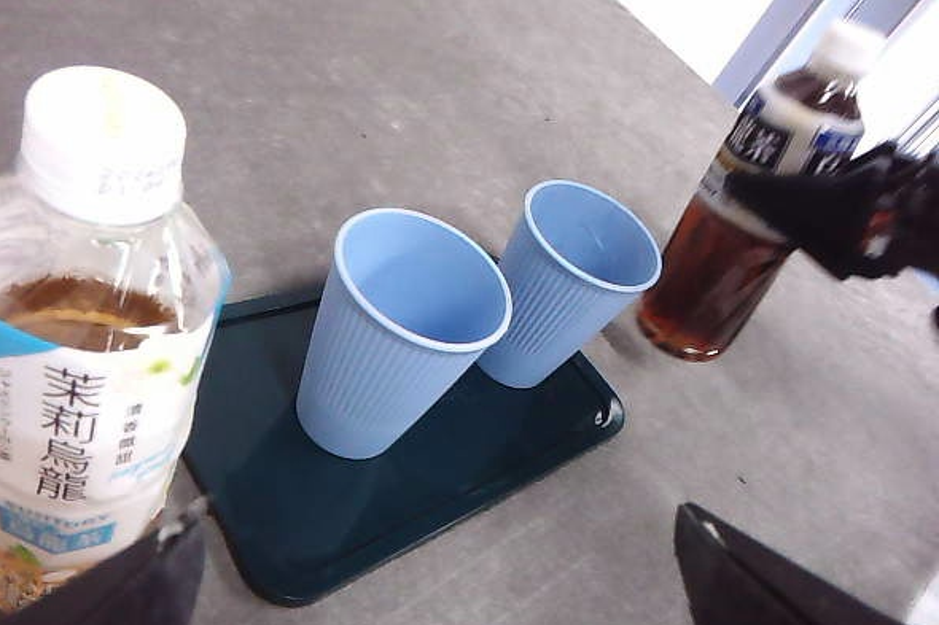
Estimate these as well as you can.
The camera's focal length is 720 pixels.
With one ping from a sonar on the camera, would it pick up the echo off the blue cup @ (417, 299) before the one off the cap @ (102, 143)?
No

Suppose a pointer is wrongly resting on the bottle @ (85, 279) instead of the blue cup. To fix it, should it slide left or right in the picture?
Right

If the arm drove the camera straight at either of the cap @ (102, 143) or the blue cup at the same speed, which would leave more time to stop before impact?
The blue cup

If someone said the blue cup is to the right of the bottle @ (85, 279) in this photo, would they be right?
Yes

